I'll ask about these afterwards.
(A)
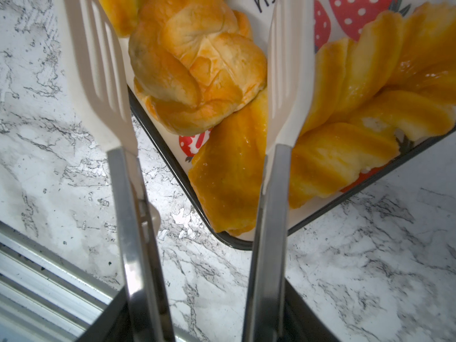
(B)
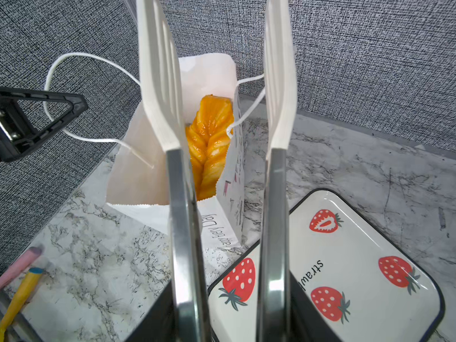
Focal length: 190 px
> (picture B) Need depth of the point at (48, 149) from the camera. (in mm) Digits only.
526
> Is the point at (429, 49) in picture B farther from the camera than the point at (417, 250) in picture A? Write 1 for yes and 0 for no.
1
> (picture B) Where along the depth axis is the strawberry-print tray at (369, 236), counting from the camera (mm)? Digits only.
374
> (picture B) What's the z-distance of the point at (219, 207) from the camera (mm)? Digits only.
205
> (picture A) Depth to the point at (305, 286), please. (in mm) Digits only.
201
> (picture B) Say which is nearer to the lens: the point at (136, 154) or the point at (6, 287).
point at (136, 154)
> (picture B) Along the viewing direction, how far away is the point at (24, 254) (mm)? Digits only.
464
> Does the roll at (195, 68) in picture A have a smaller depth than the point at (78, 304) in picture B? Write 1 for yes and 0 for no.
1
